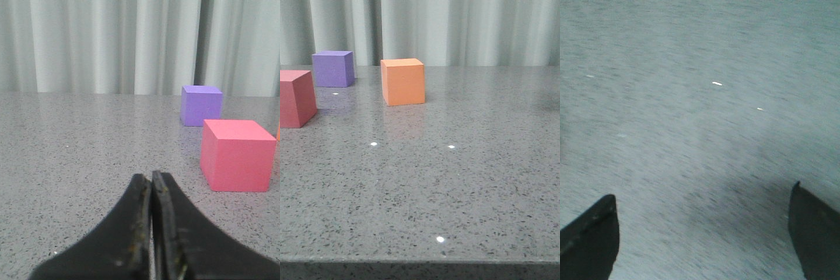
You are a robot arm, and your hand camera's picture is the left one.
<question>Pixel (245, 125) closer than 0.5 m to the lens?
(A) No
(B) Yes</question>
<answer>B</answer>
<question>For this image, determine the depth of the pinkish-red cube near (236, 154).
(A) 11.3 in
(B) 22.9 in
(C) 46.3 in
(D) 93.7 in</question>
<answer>A</answer>
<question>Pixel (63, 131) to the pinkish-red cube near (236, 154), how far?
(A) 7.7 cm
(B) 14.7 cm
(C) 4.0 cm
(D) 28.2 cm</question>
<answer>D</answer>
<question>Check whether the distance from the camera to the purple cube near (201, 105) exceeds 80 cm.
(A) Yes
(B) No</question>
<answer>B</answer>
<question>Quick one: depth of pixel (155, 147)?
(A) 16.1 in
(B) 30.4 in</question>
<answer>A</answer>
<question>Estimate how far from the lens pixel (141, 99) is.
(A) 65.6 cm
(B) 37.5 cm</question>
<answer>A</answer>
